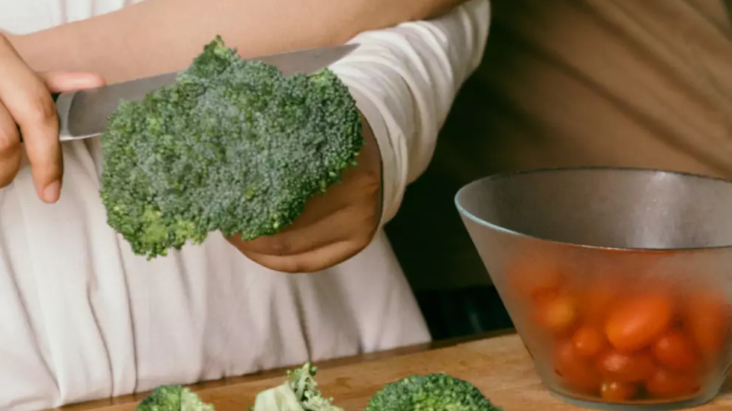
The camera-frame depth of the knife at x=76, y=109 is 121.7 cm.
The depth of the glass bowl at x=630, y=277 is 121.0 cm.
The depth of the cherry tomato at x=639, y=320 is 121.7 cm.
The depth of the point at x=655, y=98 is 159.4 cm.
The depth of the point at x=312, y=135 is 114.2 cm.
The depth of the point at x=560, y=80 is 159.5 cm.
